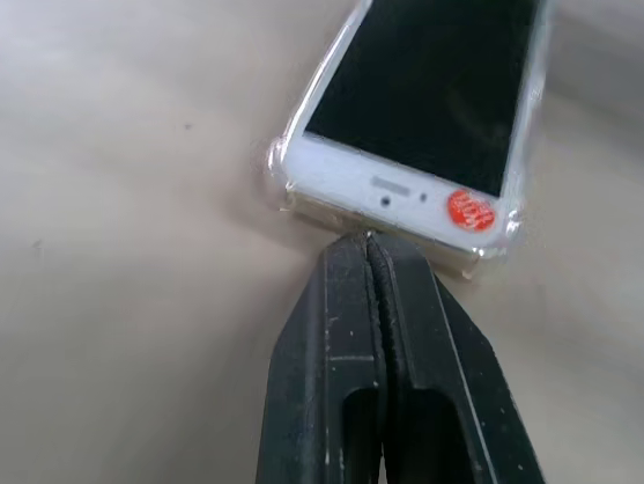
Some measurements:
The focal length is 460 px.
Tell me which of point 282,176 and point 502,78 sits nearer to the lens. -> point 282,176
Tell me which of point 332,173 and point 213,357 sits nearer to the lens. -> point 213,357
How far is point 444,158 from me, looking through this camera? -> 4.8 in
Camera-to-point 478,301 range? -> 4.2 in
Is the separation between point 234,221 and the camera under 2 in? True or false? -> false
